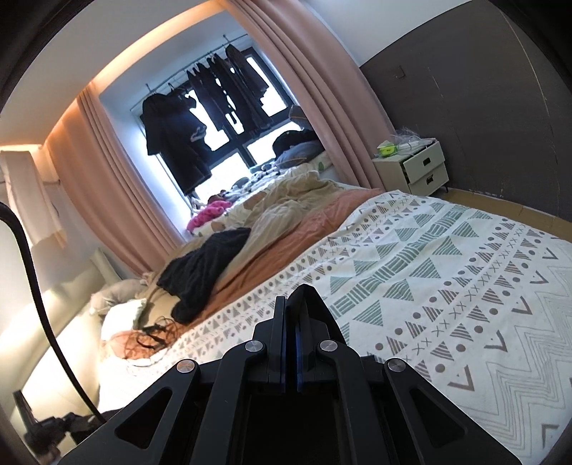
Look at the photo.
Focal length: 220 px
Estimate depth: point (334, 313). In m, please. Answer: 0.497
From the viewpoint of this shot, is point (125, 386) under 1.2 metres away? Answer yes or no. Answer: yes
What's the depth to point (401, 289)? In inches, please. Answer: 16.6
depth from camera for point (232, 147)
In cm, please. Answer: 226.2
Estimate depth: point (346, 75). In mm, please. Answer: 1259
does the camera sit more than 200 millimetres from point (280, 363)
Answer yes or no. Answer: no
